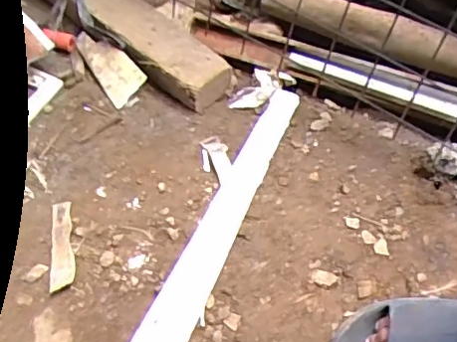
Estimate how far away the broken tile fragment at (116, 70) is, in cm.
71.9
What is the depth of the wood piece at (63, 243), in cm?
59.6
